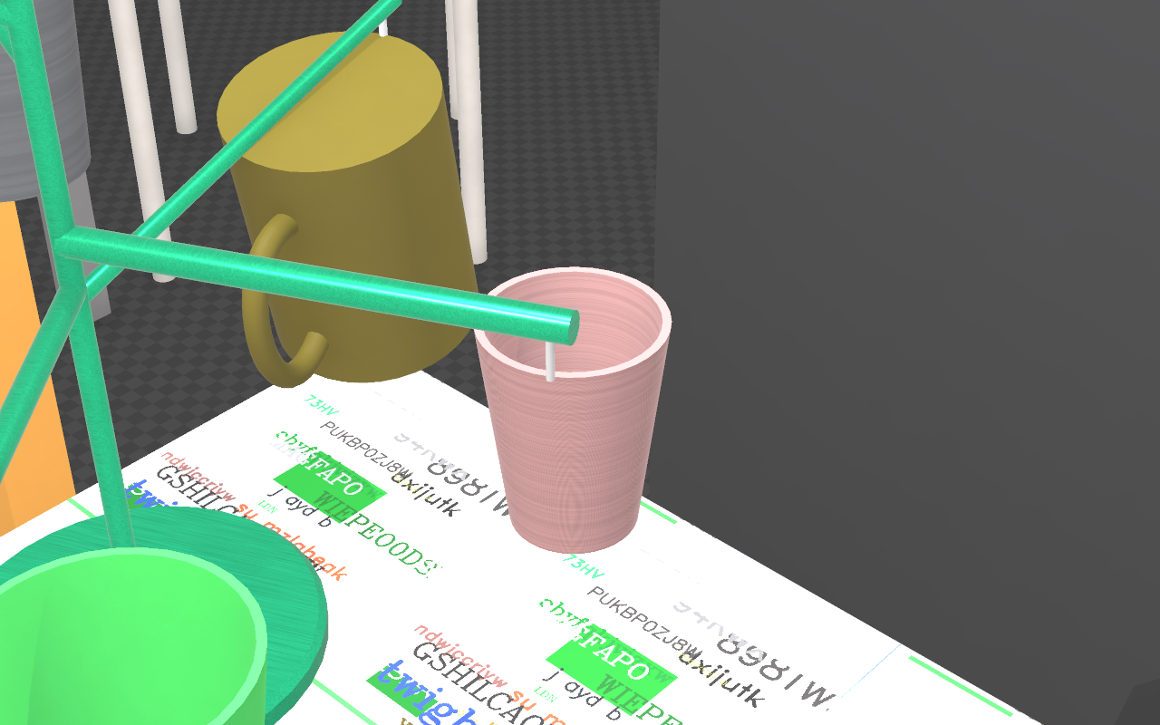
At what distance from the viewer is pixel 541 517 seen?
63.4 cm

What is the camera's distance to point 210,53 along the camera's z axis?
276.2cm

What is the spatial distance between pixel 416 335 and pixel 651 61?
2055 millimetres

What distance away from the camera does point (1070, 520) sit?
0.961m

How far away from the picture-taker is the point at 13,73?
2.330 feet

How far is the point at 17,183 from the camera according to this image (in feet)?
2.405

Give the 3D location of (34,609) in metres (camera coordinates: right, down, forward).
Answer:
(-0.157, 0.071, 0.534)

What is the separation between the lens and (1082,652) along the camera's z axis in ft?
3.267

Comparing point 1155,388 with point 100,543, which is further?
point 1155,388

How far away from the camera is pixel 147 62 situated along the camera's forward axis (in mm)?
2741

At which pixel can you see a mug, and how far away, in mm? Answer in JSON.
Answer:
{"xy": [350, 205], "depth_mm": 679}

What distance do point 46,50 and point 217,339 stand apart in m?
1.449

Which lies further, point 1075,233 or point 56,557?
point 1075,233

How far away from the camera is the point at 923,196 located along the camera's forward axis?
93.5 centimetres

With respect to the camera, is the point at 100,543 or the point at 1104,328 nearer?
the point at 100,543

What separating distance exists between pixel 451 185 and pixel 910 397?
0.378 metres

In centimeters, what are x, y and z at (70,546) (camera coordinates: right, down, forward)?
(-21.0, 7.5, 76.1)

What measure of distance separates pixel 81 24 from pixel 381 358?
2.280 m
